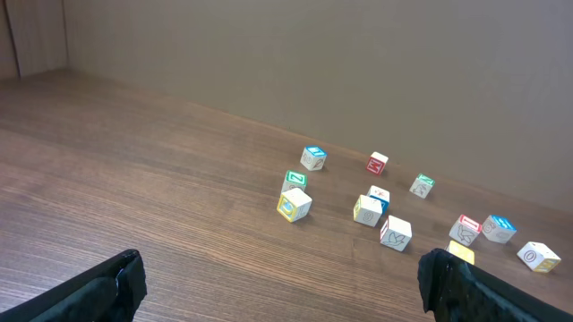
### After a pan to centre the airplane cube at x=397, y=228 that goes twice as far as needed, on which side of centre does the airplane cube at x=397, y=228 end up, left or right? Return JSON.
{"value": "left"}

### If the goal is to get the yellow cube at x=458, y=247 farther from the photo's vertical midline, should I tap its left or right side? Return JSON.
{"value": "left"}

